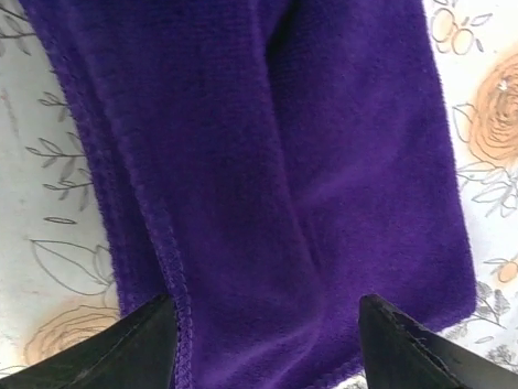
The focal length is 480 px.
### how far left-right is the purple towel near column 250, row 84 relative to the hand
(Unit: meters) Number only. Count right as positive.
-0.004

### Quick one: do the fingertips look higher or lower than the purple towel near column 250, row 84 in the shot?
Lower

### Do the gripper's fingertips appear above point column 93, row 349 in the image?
Yes

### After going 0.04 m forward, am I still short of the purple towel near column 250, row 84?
No

